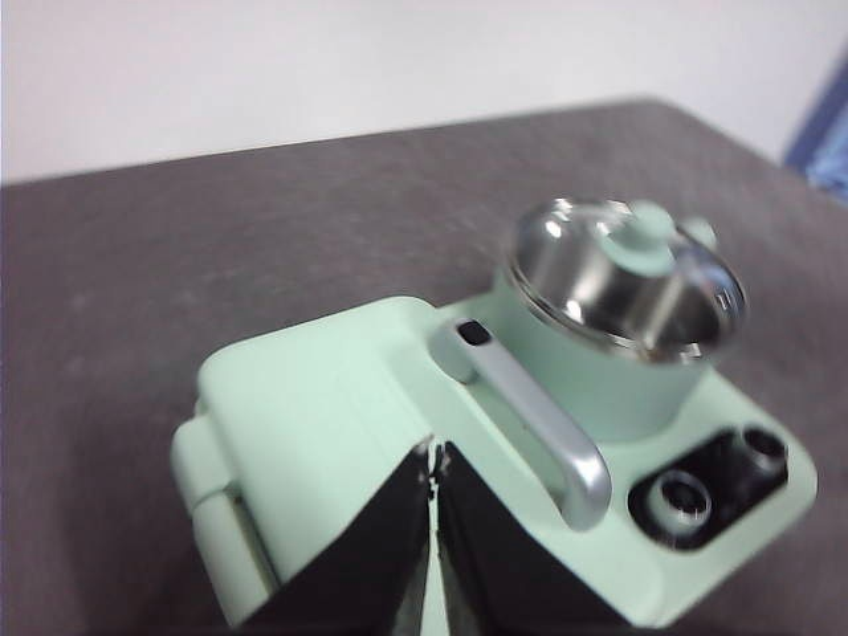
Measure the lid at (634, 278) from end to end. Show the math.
Actual size ≈ 14.5 cm
Edge pixels: (513, 235), (742, 316)
Size in pixels = √((742 - 513)² + (316 - 235)²) = 243 px
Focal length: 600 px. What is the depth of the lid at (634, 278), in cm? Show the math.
Distance from the camera = focal length · actual size / size in pixels = 600 · 14.5 / 243 = 35.8 cm
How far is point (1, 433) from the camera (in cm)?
39.7
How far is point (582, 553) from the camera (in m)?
0.303
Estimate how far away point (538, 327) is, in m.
0.354
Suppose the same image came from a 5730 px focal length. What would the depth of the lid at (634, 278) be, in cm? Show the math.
Distance from the camera = focal length · actual size / size in pixels = 5730 · 14.5 / 243 = 341.9 cm
